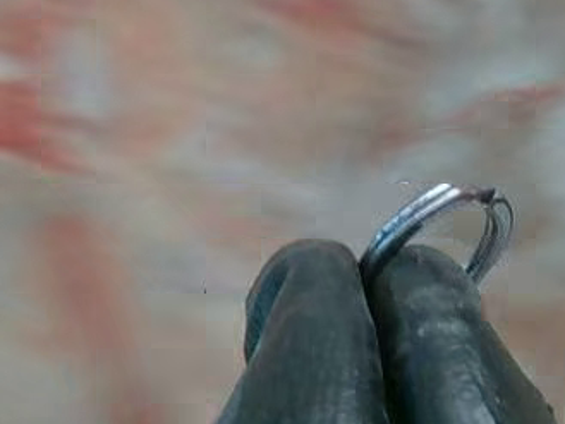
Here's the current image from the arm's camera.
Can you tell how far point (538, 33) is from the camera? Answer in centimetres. 30.8 cm
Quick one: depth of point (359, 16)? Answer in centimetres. 29.0 cm
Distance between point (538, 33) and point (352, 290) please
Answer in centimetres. 27.0 cm
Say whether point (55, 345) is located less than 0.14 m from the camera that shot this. No
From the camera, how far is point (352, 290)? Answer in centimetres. 7.6 cm
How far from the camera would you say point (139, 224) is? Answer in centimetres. 30.8 cm
